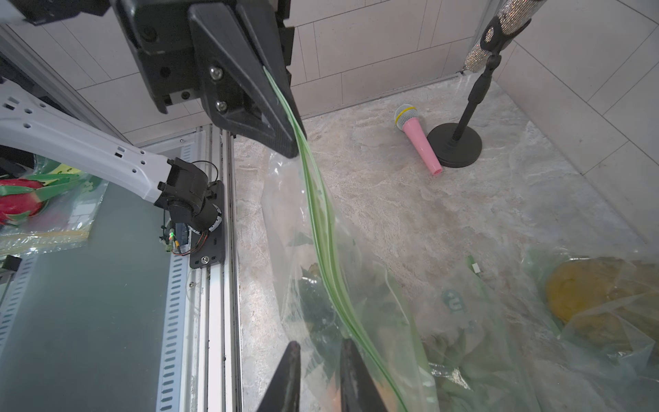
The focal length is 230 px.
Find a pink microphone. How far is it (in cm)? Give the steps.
Location: (408, 125)
Edges: (401, 105), (431, 174)
Apparent span = √((431 − 401)² + (174 − 105)²) = 75 px
Physical span ≈ 16.8 cm
Depth = focal length × physical span ÷ apparent span = 230 × 16.8 ÷ 75 = 51.5 cm
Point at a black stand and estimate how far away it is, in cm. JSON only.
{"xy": [456, 143], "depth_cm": 51.5}
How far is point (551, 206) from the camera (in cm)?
43.9
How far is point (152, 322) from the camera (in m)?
0.449
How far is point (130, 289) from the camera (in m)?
0.487
